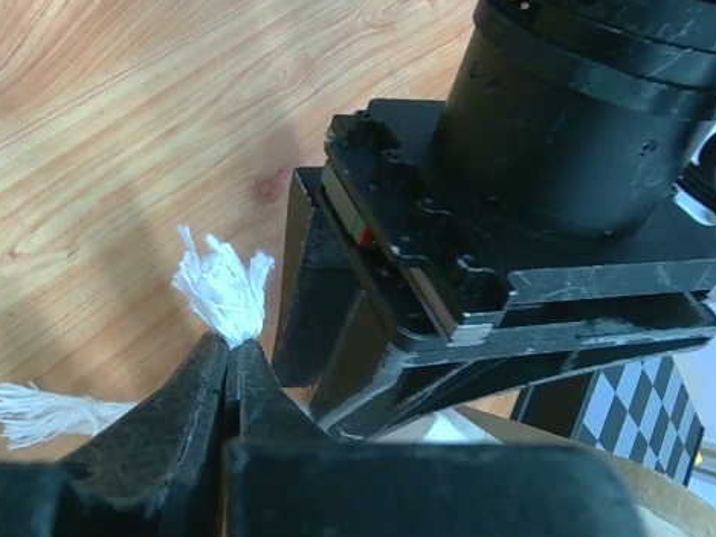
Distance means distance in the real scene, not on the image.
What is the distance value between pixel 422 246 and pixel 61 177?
4.22 inches

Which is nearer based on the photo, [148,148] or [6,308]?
[6,308]

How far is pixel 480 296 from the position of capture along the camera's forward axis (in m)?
0.144

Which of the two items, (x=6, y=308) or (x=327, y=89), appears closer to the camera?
(x=6, y=308)

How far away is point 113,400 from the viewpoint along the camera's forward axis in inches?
8.11

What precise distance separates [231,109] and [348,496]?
0.211 metres

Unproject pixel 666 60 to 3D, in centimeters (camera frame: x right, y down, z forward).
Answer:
(5.5, -3.8, 12.9)

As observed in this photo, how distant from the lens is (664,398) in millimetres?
565

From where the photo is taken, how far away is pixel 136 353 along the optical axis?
21.1cm

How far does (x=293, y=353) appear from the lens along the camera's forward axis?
21.6 cm

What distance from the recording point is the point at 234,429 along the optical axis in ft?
0.314

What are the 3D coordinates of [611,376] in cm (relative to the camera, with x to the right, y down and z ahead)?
(16.3, 7.1, 45.7)

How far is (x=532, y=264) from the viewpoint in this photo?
0.481 ft

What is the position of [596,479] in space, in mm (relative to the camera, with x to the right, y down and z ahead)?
(12, 11, 36)

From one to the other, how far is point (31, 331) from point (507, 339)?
0.132 meters

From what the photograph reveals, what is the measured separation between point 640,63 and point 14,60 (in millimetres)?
150

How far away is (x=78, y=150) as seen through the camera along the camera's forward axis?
0.185 m

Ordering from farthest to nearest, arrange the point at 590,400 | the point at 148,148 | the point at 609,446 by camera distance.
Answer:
the point at 609,446
the point at 590,400
the point at 148,148

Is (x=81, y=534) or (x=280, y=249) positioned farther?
(x=280, y=249)

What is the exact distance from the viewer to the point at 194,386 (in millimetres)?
111

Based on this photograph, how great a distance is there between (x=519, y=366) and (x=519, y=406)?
0.873ft

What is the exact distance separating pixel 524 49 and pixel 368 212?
48 millimetres

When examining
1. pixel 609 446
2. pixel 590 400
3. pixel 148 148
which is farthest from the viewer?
pixel 609 446
